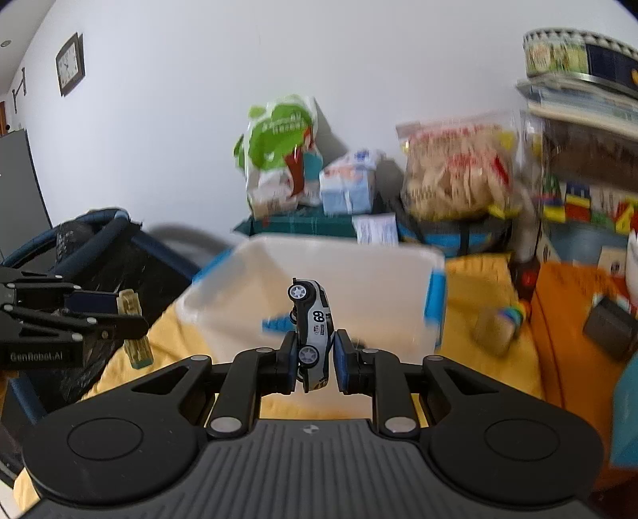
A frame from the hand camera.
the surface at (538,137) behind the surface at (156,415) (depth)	300 millimeters
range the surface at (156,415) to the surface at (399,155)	715 millimeters
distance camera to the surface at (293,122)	611 millimeters
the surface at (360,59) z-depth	561 millimeters
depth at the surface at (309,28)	552 millimeters
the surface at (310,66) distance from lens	610 millimeters
